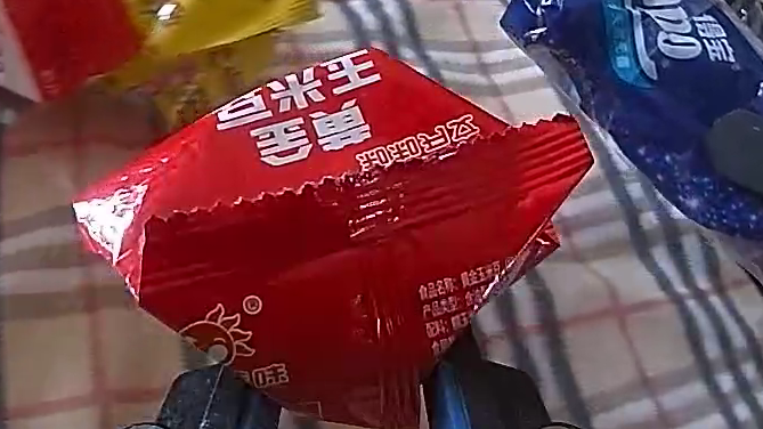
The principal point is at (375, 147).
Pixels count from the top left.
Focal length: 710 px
Relative to the camera, where is the red snack wrapper? Axes are x right, y down, z forward; units are millimetres. (-2, 9, 91)
